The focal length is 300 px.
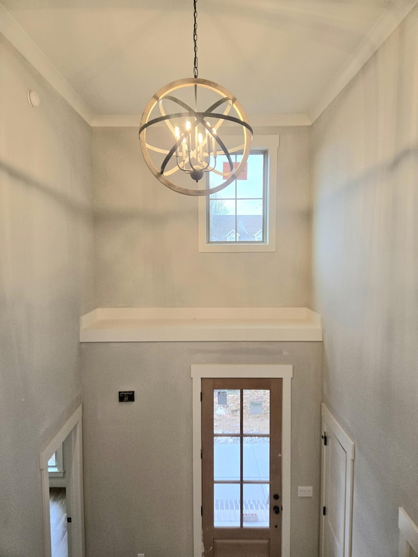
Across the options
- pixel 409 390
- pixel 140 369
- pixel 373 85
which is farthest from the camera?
pixel 140 369

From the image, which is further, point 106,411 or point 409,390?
point 106,411

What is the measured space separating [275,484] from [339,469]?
2.34 ft

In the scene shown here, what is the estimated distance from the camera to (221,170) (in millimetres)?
3186

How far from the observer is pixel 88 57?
6.70 feet

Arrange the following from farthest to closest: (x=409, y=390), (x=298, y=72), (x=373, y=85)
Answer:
(x=298, y=72)
(x=373, y=85)
(x=409, y=390)

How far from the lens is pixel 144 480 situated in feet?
9.09

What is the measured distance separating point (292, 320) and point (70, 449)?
2.36 metres

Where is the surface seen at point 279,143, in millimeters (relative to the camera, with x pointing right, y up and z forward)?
(714, 1368, 3008)

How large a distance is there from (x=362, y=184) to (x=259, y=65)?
3.73 feet

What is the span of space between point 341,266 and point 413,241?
0.86 meters

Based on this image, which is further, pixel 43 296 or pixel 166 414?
pixel 166 414

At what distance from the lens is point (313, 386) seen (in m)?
2.74

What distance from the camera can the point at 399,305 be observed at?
5.16 feet

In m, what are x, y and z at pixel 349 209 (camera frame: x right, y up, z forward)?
(1.02, 0.50, 2.15)

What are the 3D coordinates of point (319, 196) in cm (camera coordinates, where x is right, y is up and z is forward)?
(104, 77, 278)

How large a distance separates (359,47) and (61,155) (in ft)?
7.41

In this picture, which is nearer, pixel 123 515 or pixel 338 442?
pixel 338 442

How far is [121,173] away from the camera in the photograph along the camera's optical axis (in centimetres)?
303

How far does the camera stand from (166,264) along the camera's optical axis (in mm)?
3088

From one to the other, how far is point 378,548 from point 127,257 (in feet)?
9.58

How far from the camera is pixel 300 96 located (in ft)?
8.48

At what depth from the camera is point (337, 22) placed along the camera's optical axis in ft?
5.65
